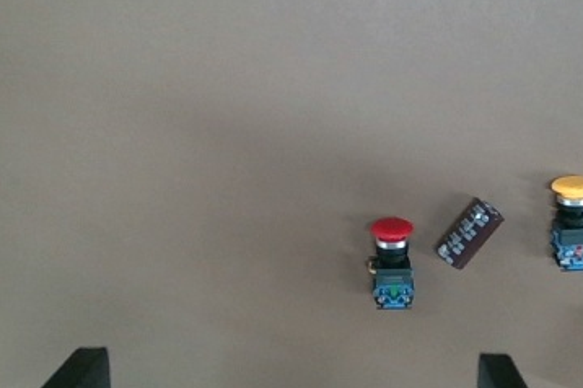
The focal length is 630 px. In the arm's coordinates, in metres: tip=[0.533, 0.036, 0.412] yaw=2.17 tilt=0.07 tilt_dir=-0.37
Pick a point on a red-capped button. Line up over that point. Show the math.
Red-capped button: pixel (390, 230)
Spot straight below the gripper: (350, 134)
Gap right in the image ≈ 0.035 m
Gap up in the image ≈ -0.081 m
Image right, in the arm's axes = (cos(yaw), sin(yaw)) = (cos(2.17), sin(2.17)) = (-0.564, 0.826)
Image up, in the arm's axes = (-sin(yaw), cos(yaw)) = (-0.826, -0.564)
Move = gap right * image right + gap up * image up = 0.035 * (-0.564, 0.826) + (-0.081) * (-0.826, -0.564) = (0.047, 0.075) m
Target = tip + move = (0.533, 0.036) + (0.047, 0.075) = (0.580, 0.111) m
Length of the move = sqrt(0.047^2 + 0.075^2) = 0.089 m
Lined up to begin with (within 0.02 m)? 0.089 >= 0.02, so no
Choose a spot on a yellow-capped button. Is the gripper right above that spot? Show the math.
Yellow-capped button: pixel (574, 186)
Spot straight below the gripper: (350, 134)
Gap right in the image ≈ 0.194 m
Gap up in the image ≈ -0.042 m
Image right, in the arm's axes = (cos(yaw), sin(yaw)) = (cos(2.17), sin(2.17)) = (-0.564, 0.826)
Image up, in the arm's axes = (-sin(yaw), cos(yaw)) = (-0.826, -0.564)
Move = gap right * image right + gap up * image up = 0.194 * (-0.564, 0.826) + (-0.042) * (-0.826, -0.564) = (-0.075, 0.184) m
Target = tip + move = (0.533, 0.036) + (-0.075, 0.184) = (0.458, 0.220) m
Length of the move = sqrt((-0.075)^2 + 0.184^2) = 0.199 m
Lined up (within 0.02 m)? 0.199 >= 0.02, so no
